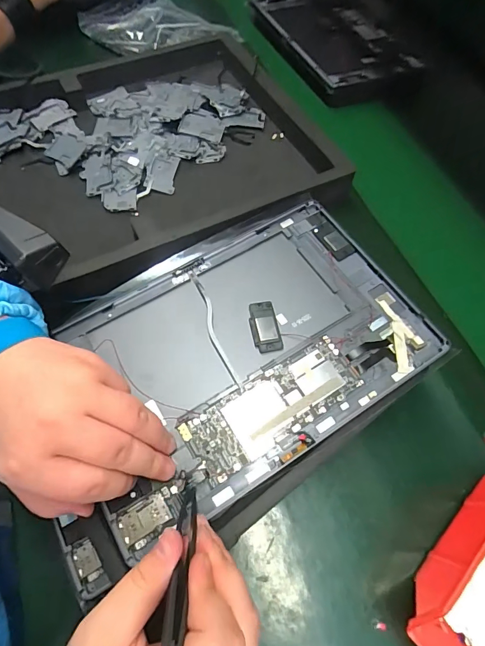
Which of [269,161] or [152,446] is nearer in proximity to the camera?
[152,446]

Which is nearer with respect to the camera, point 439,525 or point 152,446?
point 152,446

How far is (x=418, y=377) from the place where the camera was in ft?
0.867

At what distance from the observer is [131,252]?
0.328m

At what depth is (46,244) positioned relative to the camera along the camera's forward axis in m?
0.234

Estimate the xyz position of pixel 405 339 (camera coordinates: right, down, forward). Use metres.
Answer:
(0.120, 0.012, 0.279)

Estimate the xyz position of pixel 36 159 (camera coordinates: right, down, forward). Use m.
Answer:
(-0.220, -0.174, 0.405)

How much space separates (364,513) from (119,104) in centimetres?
48.3

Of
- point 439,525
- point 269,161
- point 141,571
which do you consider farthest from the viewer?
point 269,161

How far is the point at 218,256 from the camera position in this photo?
31.0 centimetres

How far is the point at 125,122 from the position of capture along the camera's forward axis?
16.72 inches

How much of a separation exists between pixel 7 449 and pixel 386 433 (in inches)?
9.93

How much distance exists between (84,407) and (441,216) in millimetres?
817

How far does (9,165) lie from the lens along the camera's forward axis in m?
0.402

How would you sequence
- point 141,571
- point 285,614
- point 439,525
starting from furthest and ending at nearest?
point 439,525 → point 285,614 → point 141,571

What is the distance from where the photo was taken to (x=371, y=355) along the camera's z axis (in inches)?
10.74

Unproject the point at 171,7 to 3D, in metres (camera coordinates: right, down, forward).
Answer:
(-0.100, -0.444, 0.534)

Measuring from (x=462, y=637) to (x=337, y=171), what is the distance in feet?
1.236

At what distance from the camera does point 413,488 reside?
28.4 cm

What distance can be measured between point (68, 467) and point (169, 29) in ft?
1.832

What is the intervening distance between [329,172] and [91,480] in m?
0.335

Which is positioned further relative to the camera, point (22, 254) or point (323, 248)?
point (323, 248)

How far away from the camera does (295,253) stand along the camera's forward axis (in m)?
0.315
